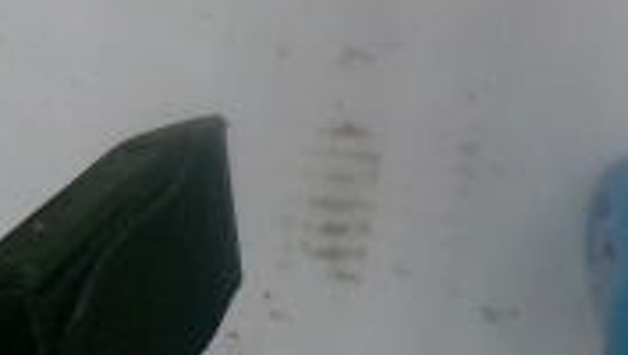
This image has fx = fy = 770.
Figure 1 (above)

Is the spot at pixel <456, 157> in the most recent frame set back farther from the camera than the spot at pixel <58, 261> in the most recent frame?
yes
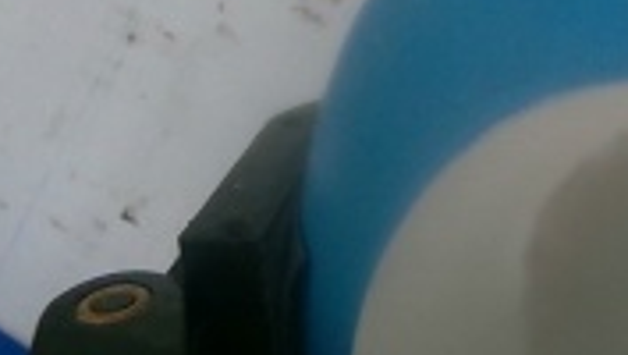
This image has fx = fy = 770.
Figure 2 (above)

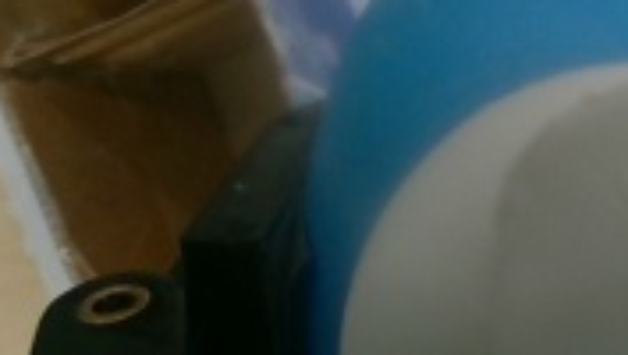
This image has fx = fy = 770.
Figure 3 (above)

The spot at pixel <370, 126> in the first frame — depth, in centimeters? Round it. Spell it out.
thirty-five centimetres
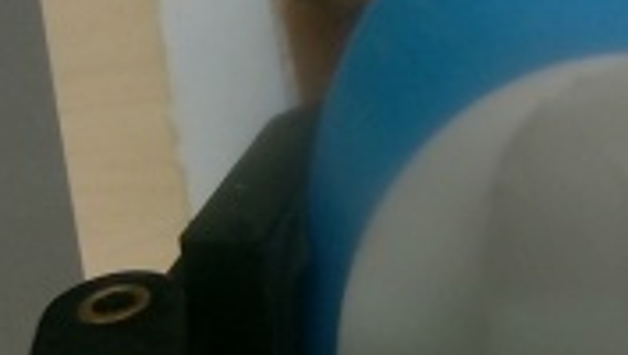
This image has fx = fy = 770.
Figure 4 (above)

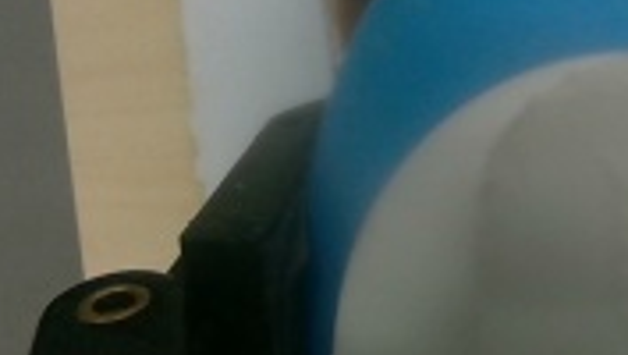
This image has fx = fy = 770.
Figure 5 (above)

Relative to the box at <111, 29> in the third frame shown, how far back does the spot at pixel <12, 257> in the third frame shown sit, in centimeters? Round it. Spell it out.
twenty-one centimetres
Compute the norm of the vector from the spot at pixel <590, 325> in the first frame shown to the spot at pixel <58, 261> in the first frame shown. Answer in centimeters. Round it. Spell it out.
thirty centimetres
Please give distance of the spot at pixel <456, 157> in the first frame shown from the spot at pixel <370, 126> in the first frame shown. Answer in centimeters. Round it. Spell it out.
four centimetres
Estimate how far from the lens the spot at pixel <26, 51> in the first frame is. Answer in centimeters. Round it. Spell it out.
forty centimetres
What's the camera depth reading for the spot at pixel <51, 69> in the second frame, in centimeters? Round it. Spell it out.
thirty-six centimetres
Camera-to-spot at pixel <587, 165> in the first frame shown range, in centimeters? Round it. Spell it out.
thirty-two centimetres
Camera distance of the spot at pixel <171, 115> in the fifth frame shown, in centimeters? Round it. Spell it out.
forty-five centimetres
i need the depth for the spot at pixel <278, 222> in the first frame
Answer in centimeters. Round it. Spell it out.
thirty-seven centimetres
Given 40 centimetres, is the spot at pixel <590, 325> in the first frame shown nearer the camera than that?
yes
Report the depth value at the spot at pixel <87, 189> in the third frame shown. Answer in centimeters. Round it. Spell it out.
thirty-three centimetres
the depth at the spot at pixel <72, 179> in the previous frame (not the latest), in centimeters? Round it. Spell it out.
fifty-three centimetres
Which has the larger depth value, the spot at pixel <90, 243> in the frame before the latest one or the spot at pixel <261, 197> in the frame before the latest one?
the spot at pixel <90, 243> in the frame before the latest one
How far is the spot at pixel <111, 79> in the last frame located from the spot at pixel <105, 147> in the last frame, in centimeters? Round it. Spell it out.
four centimetres
